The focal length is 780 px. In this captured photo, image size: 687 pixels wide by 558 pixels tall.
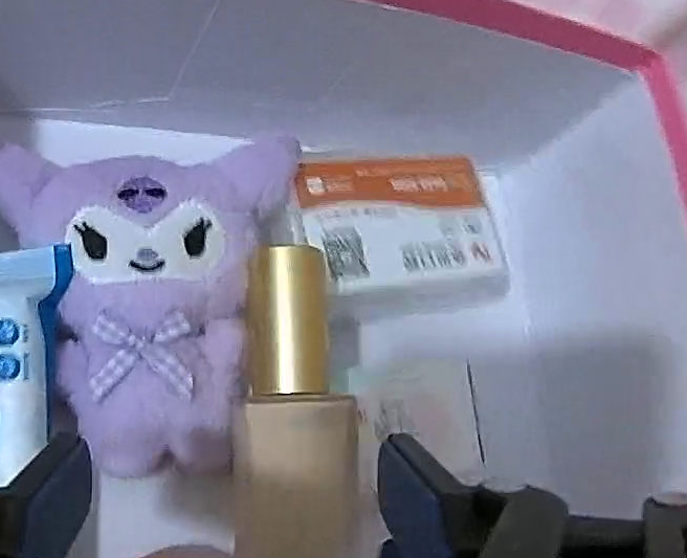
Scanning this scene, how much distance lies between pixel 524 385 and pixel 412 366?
0.07 meters

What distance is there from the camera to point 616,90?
28.5 centimetres

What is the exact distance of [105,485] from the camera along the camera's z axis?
9.26 inches

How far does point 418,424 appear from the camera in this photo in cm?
27.0

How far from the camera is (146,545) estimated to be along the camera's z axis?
235mm

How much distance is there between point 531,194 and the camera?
0.34 m

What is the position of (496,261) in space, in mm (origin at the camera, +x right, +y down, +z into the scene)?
(59, -7, 296)

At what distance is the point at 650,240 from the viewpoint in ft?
0.89

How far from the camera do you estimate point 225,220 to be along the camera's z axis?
241mm

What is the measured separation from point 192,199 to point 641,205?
6.42 inches

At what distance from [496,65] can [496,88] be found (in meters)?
0.02

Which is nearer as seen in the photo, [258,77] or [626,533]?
[626,533]

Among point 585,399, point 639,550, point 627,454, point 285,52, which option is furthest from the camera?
point 585,399

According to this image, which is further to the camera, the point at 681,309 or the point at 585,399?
the point at 585,399

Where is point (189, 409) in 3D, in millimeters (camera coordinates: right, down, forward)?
(-45, 39, 227)

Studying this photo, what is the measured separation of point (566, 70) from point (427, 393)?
0.413 ft

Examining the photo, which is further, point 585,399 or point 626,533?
point 585,399

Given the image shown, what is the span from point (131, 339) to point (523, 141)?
7.23 inches

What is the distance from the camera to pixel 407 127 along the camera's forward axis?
296 mm

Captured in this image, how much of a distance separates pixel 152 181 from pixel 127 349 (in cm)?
5.4

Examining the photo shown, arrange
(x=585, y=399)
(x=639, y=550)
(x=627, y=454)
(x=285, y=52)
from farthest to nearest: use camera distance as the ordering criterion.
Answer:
1. (x=585, y=399)
2. (x=627, y=454)
3. (x=285, y=52)
4. (x=639, y=550)

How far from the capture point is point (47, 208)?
22.9 cm

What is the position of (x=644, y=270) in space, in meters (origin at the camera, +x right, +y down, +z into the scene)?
(0.112, -0.003, 0.274)
